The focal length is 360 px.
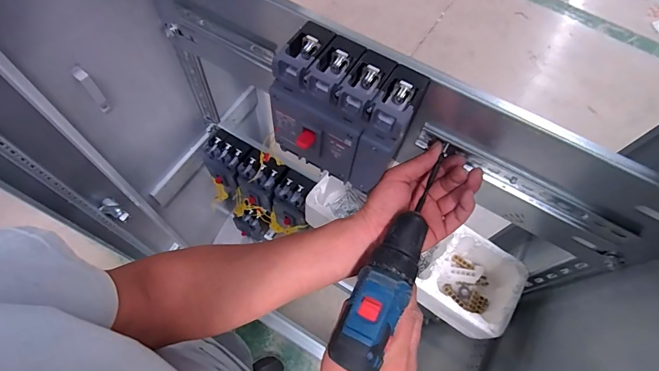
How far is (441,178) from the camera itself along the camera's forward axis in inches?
16.16

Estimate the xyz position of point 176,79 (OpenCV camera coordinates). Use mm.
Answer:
(-273, -189, 638)

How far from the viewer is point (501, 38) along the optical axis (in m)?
2.16

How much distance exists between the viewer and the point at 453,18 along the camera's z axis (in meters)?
2.18

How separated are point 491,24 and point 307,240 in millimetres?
2328

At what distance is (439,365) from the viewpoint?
932 millimetres

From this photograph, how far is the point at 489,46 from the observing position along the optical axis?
212.8 cm

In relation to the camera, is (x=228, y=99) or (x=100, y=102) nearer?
(x=100, y=102)

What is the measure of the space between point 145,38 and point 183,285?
40.3 centimetres

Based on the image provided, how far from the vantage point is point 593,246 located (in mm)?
418

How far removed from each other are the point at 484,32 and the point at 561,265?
6.823ft

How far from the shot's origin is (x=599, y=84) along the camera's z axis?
2.04 m

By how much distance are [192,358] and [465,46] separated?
7.203 feet

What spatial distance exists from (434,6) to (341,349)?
234.0 cm

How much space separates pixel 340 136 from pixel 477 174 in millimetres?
148

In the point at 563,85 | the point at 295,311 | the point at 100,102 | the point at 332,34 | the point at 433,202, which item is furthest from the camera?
the point at 563,85

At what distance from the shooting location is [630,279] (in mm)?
430

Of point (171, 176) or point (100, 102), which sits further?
point (171, 176)

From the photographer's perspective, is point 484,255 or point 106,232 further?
point 106,232

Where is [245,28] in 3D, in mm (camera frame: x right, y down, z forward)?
(-101, -189, 431)

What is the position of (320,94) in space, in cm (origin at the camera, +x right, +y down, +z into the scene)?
(-0.9, -8.9, 35.1)

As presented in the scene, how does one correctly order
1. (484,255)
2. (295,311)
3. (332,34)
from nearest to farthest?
(332,34)
(484,255)
(295,311)

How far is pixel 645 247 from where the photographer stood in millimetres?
371
